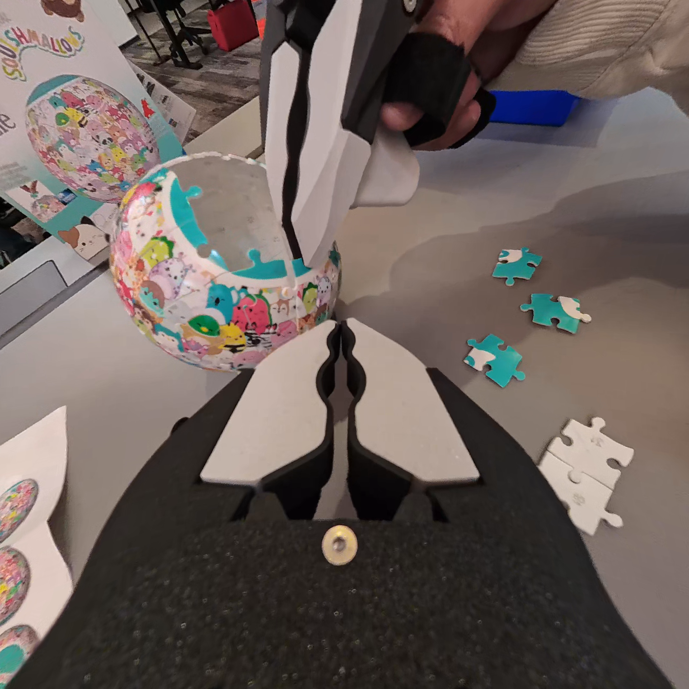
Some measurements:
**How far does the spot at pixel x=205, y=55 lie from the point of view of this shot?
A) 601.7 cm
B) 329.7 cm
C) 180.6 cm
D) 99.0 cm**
B

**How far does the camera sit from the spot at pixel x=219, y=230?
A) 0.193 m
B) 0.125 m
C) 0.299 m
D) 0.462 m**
B

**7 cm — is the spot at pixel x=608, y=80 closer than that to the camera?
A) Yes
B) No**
B

